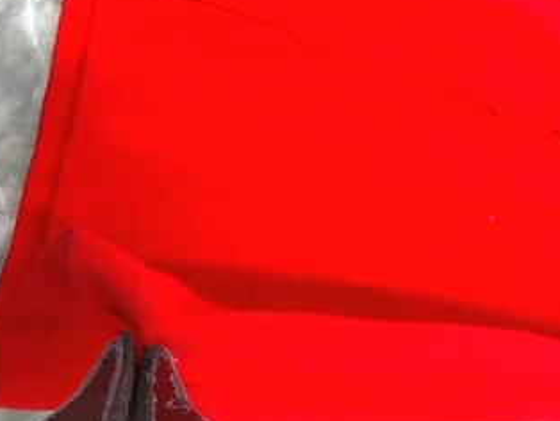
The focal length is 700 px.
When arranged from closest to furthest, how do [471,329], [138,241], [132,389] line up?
[132,389] → [138,241] → [471,329]

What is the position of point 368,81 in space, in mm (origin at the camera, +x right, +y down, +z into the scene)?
(32, -48, 276)

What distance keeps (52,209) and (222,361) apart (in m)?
0.07

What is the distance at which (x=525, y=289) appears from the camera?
356mm

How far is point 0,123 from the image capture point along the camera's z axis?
197mm

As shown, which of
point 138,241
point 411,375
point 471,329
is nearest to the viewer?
point 138,241

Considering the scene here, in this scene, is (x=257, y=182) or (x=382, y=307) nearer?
(x=257, y=182)

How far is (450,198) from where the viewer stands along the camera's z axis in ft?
1.03

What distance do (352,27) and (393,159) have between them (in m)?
0.06

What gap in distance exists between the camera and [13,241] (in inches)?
7.97

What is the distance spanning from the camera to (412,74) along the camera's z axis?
0.29 m

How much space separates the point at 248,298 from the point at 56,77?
0.342 ft

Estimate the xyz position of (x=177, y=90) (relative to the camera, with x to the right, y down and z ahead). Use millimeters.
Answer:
(-33, -39, 228)

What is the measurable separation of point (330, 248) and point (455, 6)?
0.345 feet

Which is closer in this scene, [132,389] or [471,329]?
[132,389]

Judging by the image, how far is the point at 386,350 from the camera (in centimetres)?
27.6

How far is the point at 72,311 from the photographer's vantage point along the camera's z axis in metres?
0.20

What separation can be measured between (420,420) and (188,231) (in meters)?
0.15

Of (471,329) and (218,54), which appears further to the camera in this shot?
(471,329)

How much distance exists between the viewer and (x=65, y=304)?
194mm

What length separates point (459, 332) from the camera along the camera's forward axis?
0.30 metres

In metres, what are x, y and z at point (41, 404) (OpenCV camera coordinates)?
(-0.074, 0.061, 0.208)

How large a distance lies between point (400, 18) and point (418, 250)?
0.09 m
